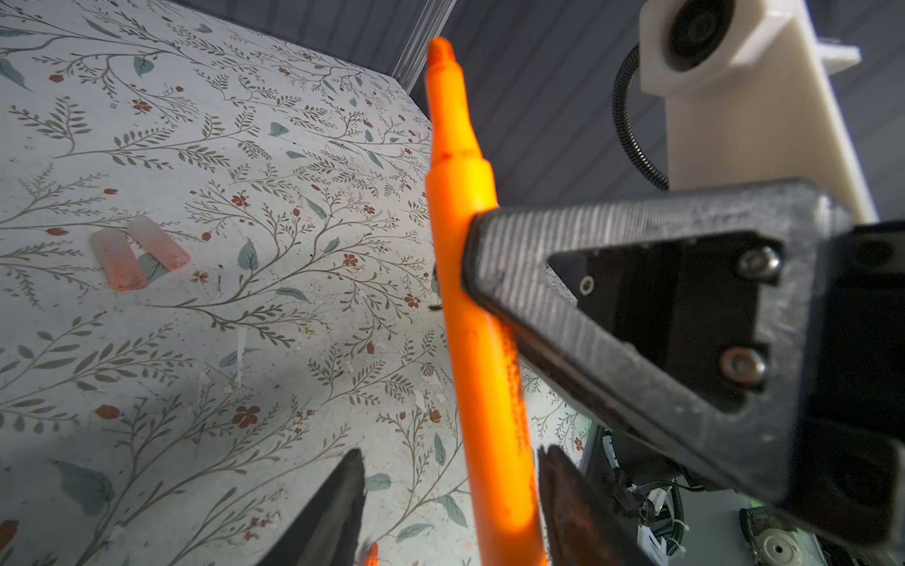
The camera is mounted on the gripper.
- Say how far the tool tip is from the thick orange marker pen at pixel [460, 178].
(A) 13.3 centimeters (B) 7.7 centimeters (C) 40.0 centimeters (D) 23.1 centimeters
- B
- How far must the fingertips go to be at the pinkish translucent pen cap at pixel [152, 238]?
(A) 36.4 centimeters (B) 25.3 centimeters
- B
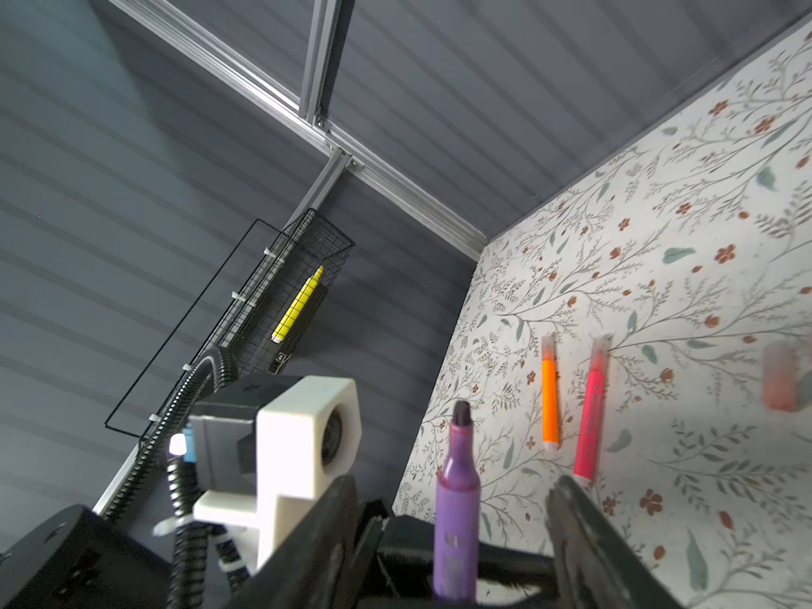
- Say how far the tool tip is from the purple pen at pixel [459, 486]. Use centimeters.
- 1.6 centimeters
- How far must the fingertips go to be at the orange pen at pixel [551, 420]?
(A) 7.4 centimeters (B) 29.3 centimeters (C) 3.7 centimeters (D) 14.7 centimeters
- B
